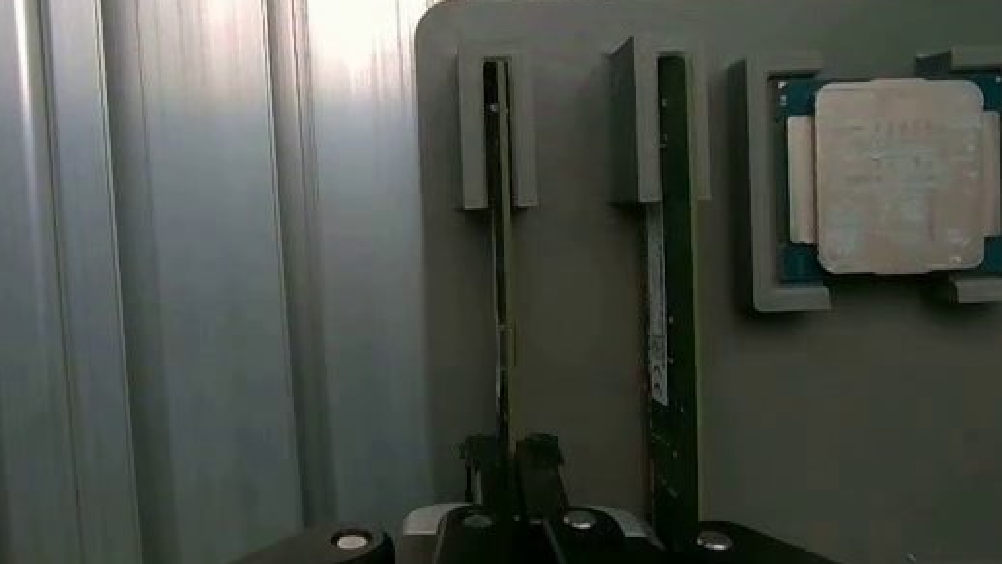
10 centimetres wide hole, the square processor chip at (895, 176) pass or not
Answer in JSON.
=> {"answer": true}
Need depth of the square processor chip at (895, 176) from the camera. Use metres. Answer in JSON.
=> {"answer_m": 0.168}
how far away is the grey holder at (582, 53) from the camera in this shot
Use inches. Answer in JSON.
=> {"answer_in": 7.1}
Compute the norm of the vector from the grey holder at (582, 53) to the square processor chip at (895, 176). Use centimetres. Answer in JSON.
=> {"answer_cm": 7.5}
